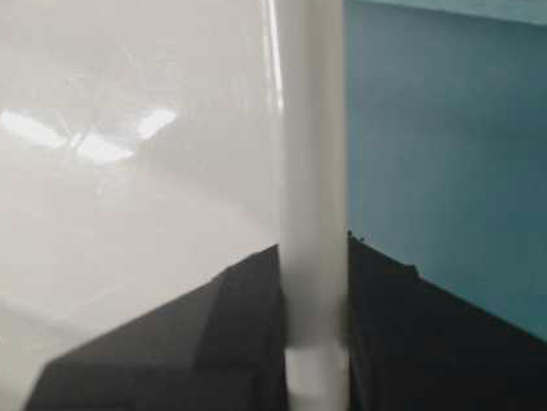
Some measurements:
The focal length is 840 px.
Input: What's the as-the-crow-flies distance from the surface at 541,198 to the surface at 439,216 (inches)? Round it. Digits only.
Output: 2
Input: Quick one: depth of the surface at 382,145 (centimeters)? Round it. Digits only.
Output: 42
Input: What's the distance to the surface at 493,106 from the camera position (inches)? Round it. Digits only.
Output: 15
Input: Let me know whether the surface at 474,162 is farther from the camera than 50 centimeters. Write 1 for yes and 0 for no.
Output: 0
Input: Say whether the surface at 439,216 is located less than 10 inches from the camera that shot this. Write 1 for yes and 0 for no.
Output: 0
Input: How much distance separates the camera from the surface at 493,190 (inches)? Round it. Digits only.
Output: 16
